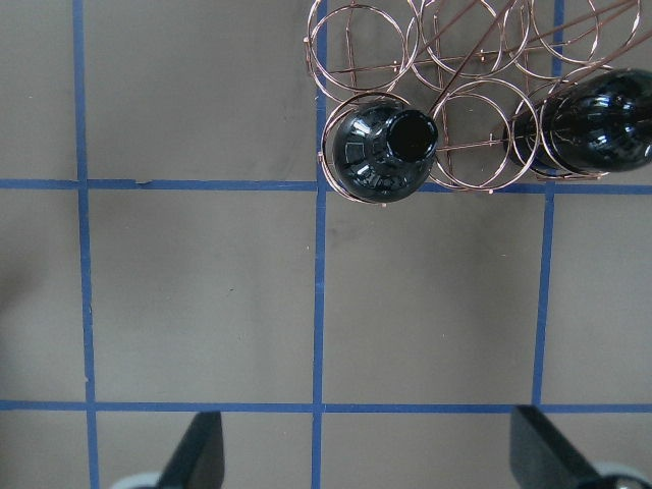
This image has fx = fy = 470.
### The spot at column 556, row 415 is how far from the camera? Reply in plain English.
The distance from the camera to the spot at column 556, row 415 comes out to 20.3 inches.

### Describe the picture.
A copper-coloured wire rack and two dark, shiny bottles are at the top of a grey surface with blue grid lines, with dark gripper fingers at the bottom edge.

### Can you tell how far the spot at column 183, row 173 is from the camera? Reply in plain English.
Along the camera's viewing axis, the spot at column 183, row 173 is 19.0 inches out.

### Can you estimate how far the point seen at column 459, row 62 is from the spot at column 183, row 173? Reply in plain English.
The spot at column 183, row 173 and the point seen at column 459, row 62 sit about 11.9 inches from each other.

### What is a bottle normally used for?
Holding liquids

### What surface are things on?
They are on a flat grey surface marked with a grid of blue lines.

